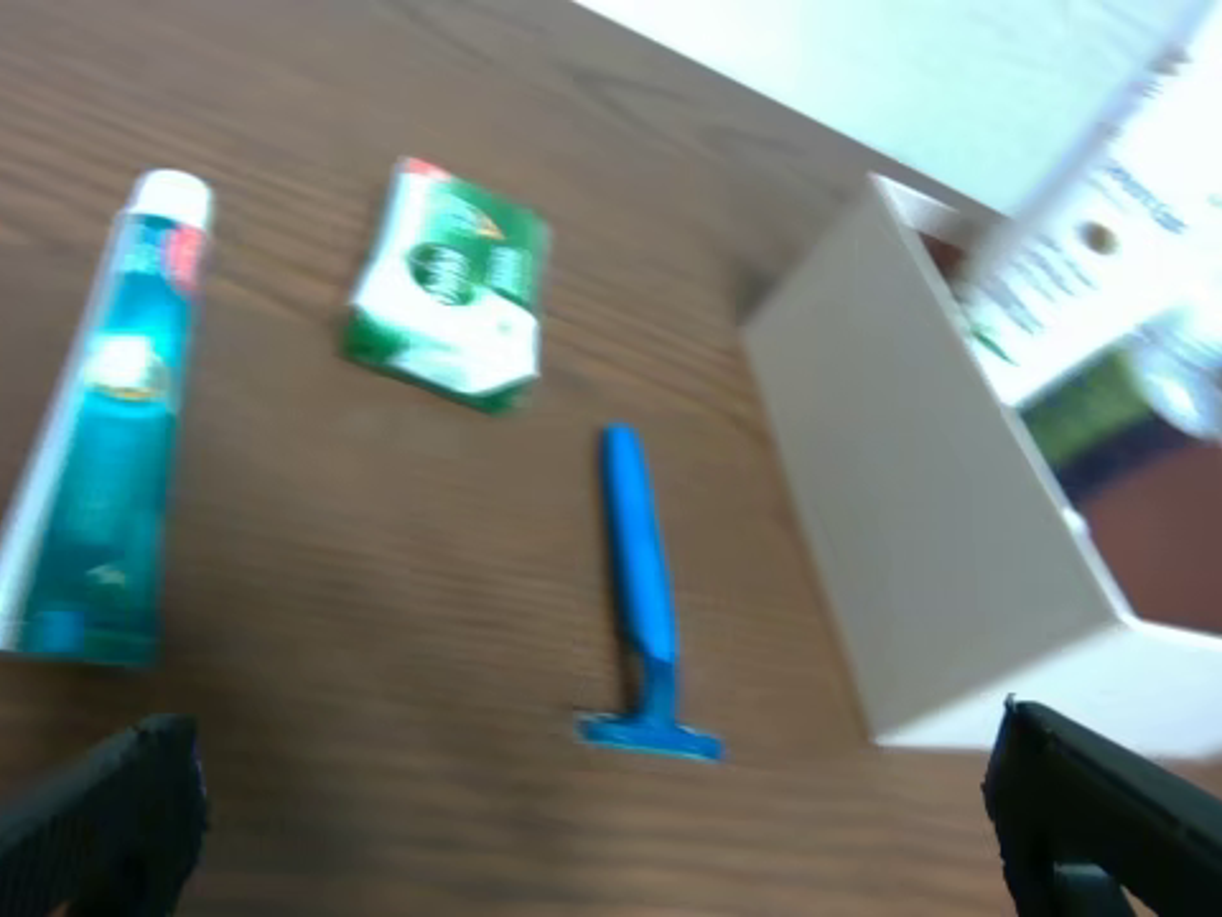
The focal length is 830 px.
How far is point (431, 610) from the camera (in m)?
0.222
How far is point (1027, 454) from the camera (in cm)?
23.4
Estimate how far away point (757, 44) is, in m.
0.565
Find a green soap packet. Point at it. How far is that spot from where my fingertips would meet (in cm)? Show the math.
Where the fingertips would meet: at (572, 753), depth: about 9.5 cm
Green soap packet: at (446, 296), depth: about 25.5 cm
Forward = object depth - fingertip depth = 25.5 - 9.5 = 16.0 cm
Right of the fingertips: about -4.0 cm
Down from the fingertips: about -8.4 cm
Straight-line distance = sqrt(forward^2 + right^2 + down^2) = sqrt(16.0^2 + (-4.0)^2 + (-8.4)^2) = 18.5 cm
